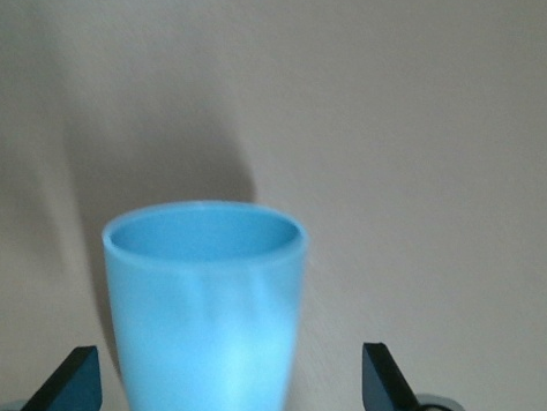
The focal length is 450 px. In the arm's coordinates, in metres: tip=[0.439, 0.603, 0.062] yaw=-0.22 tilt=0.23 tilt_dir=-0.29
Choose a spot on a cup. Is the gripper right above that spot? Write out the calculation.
Cup: pixel (203, 315)
Where the gripper would land: (231, 352)
Error right in the picture ≈ -0.010 m
Error up in the picture ≈ 0.017 m
Picture right, in the arm's axes = (cos(yaw), sin(yaw)) = (cos(-0.22), sin(-0.22)) = (0.976, -0.218)
Picture up, in the arm's axes = (-sin(yaw), cos(yaw)) = (0.218, 0.976)
Move = error right * picture right + error up * picture up = -0.010 * (0.976, -0.218) + 0.017 * (0.218, 0.976) = (-0.006, 0.019) m
Target = tip + move = (0.439, 0.603) + (-0.006, 0.019) = (0.433, 0.622) m
Length of the move = sqrt((-0.006)^2 + 0.019^2) = 0.01992 m
Lined up (within 0.02 m)? 0.01992 < 0.02, so yes
